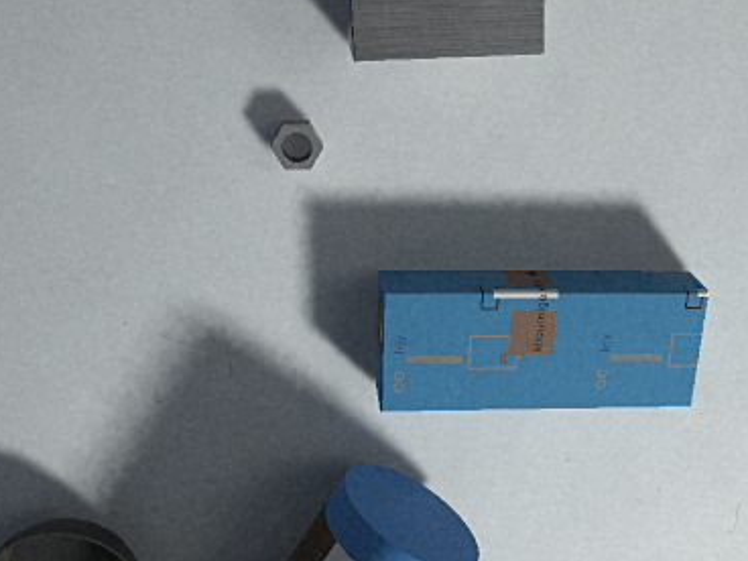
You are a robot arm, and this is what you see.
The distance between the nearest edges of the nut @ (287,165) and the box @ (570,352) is 4.8 centimetres.
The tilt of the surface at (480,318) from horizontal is 0 deg.
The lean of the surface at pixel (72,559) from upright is 90 deg.
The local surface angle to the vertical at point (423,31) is 90 deg.
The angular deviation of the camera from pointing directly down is 20 deg.
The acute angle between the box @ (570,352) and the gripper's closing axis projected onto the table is 2 deg.
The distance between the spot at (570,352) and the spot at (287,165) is 12.6 centimetres.
